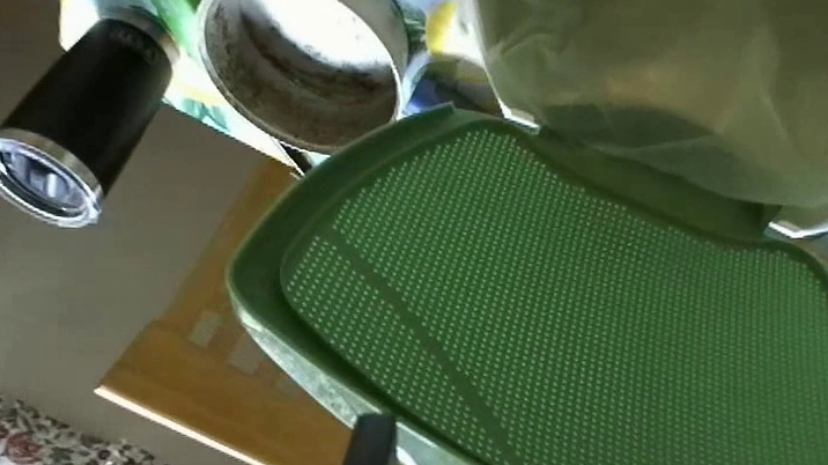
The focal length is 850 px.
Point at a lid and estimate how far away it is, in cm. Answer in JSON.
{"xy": [592, 332], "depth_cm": 31.4}
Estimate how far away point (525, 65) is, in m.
0.346
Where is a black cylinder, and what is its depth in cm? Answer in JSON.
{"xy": [91, 112], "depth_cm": 64.1}
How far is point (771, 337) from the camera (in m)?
0.342
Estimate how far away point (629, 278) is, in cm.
33.8
